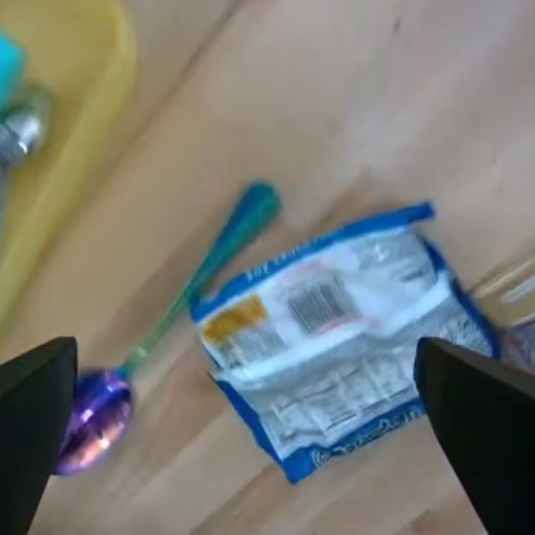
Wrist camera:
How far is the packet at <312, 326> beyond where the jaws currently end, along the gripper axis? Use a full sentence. The approach depth from the fingertips to the packet at <312, 326> is about 11.5 centimetres.
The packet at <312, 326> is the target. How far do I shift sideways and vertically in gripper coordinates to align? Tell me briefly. Shift 4.1 centimetres to the right and 4.9 centimetres down.
